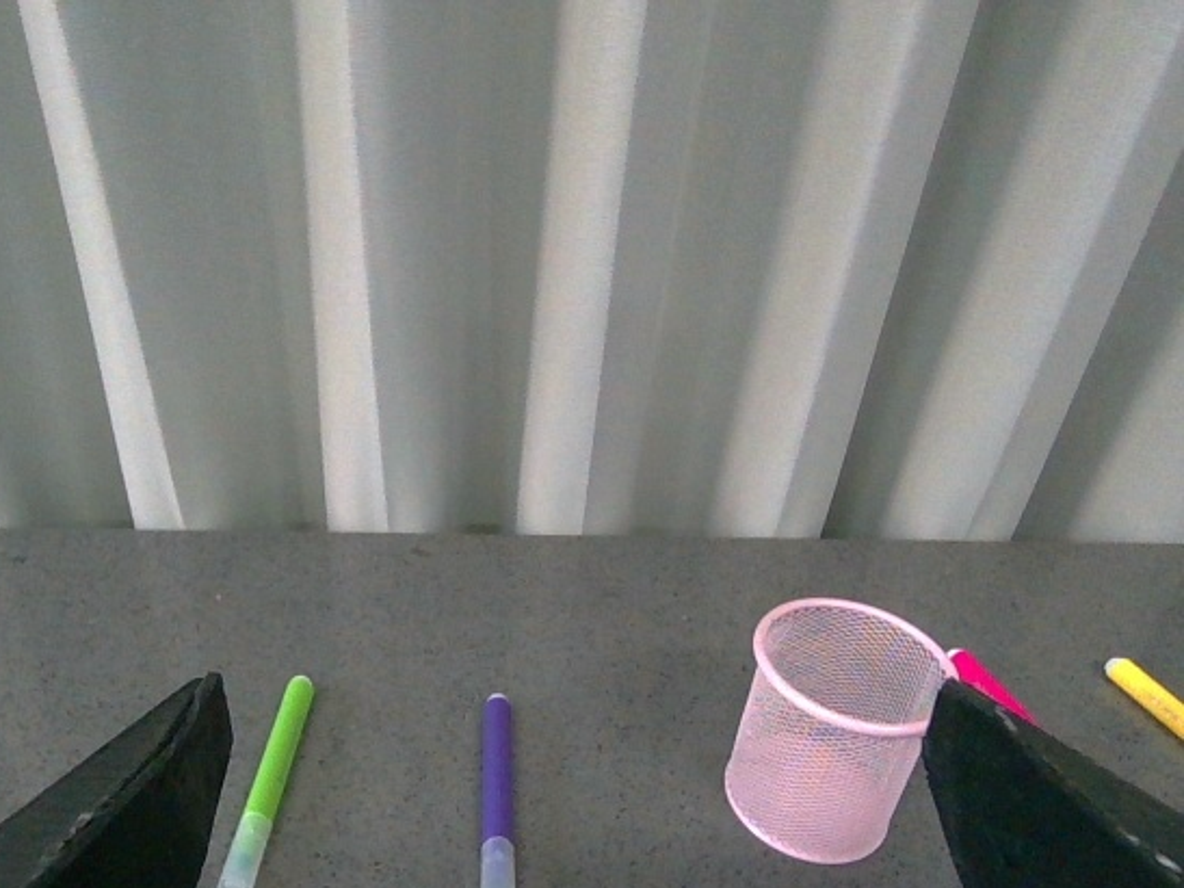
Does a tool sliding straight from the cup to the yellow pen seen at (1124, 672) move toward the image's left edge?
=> no
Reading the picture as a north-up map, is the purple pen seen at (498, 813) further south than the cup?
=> yes
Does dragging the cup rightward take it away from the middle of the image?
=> yes
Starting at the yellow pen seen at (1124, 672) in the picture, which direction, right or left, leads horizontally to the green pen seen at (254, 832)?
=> left
